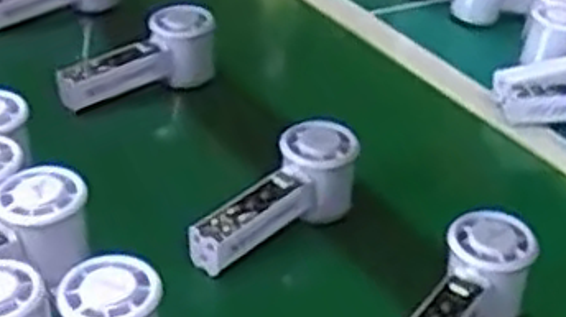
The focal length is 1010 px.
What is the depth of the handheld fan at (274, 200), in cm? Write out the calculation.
Endpoints: (352, 131), (209, 277)
Actual size ≈ 14.9 cm
Size in the image = √((352 − 209)² + (277 − 131)²) = 204 px
Distance from the camera = focal length × actual size / size in the image = 1010 × 14.9 / 204 = 73.8 cm
